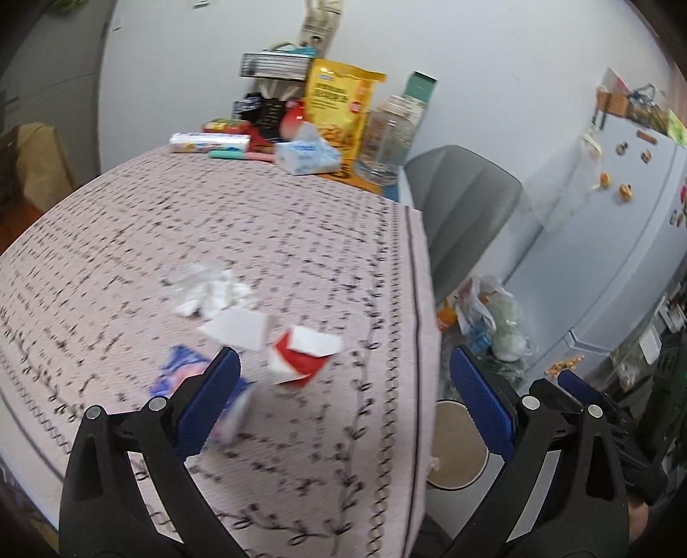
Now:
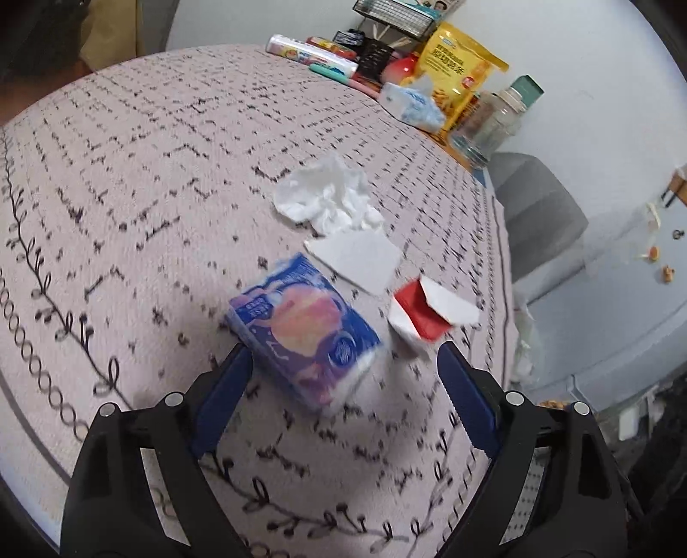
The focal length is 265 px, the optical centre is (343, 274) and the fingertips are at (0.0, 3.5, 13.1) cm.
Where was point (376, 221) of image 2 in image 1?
[247, 295]
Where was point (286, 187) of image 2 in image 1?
[177, 294]
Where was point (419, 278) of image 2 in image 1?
[294, 328]
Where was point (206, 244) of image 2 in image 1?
[139, 347]
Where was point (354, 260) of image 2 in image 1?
[232, 331]
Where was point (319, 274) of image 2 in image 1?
[195, 354]
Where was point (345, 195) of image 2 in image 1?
[212, 287]
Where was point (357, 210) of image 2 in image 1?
[225, 294]
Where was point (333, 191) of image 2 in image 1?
[204, 287]
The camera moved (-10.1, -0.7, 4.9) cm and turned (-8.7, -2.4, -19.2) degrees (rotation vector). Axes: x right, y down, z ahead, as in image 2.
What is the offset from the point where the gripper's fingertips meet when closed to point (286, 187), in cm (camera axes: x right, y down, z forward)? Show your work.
In image 1: (177, 294)
Lens distortion: too large to triangulate
Depth by eye ≈ 16.1 cm
Right of the camera ≈ -3.7 cm
Down from the camera ≈ -5.6 cm
Offset = (right, down, depth) − fingertips = (-3.7, -5.6, 16.1) − (0.0, 3.5, 13.1) = (-3.7, -9.1, 3.0) cm
Between the fingers? no
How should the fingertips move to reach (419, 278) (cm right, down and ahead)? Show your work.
In image 1: (294, 328)
Lens distortion: small
Without the rotation = (294, 328) rotated by (8.7, 2.4, 19.2) degrees = (298, 271)
Shift in x = 298 − 419 = -121 px
Pixels from centre = 298 − 343 = -45 px
Depth = (focal length × move right − pixels from centre × move ahead) ÷ shift = (265 × (-10.1) − (-45) × 4.9) ÷ (-121) = (-2676.5 − (-220.5)) ÷ (-121) = -2456 ÷ (-121) = 20.3 cm
Right of the camera ≈ 6.0 cm
Down from the camera ≈ 0.3 cm
Offset = (right, down, depth) − fingertips = (6.0, 0.3, 20.3) − (0.0, 3.5, 13.1) = (6.0, -3.2, 7.2) cm
Between the fingers? no
